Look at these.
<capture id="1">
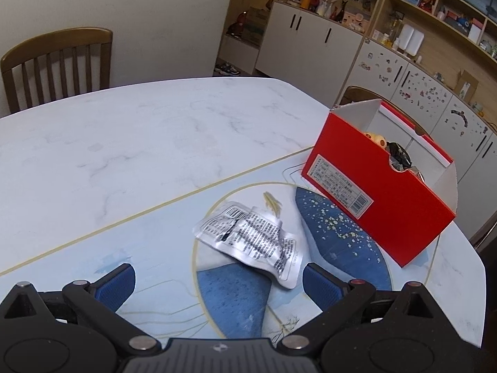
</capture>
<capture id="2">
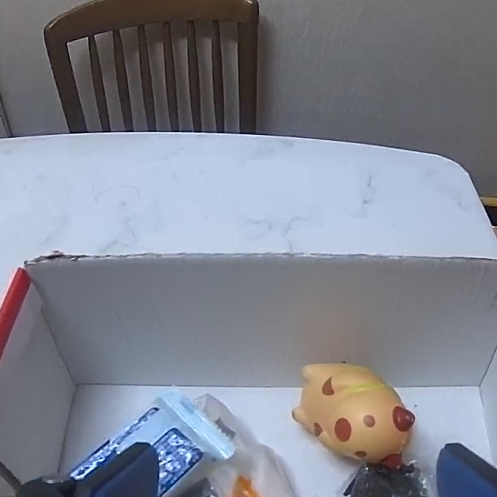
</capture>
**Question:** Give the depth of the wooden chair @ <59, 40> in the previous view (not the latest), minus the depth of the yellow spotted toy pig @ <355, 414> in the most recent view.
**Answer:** 0.388 m

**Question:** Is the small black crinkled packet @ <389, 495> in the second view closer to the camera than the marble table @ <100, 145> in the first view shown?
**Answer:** yes

